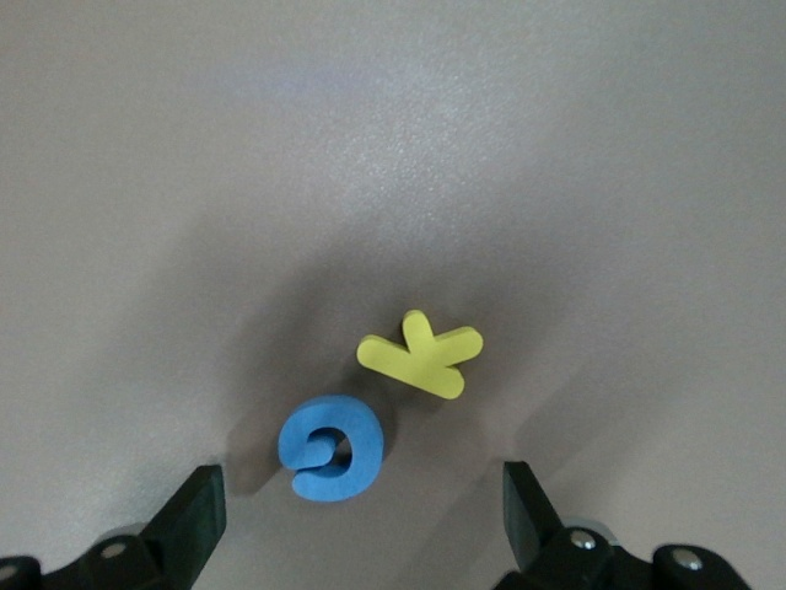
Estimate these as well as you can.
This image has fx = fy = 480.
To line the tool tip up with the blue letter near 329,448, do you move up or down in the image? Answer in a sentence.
Move up in the image.
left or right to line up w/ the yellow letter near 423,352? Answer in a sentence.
I'm going with right.
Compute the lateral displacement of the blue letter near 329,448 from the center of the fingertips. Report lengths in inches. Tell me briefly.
Roughly 0.4 inches left for the blue letter near 329,448.
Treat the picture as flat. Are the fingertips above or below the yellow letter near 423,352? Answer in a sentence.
In the picture, the fingertips are below the yellow letter near 423,352.
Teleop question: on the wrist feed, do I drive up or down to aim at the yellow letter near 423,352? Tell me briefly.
Up.
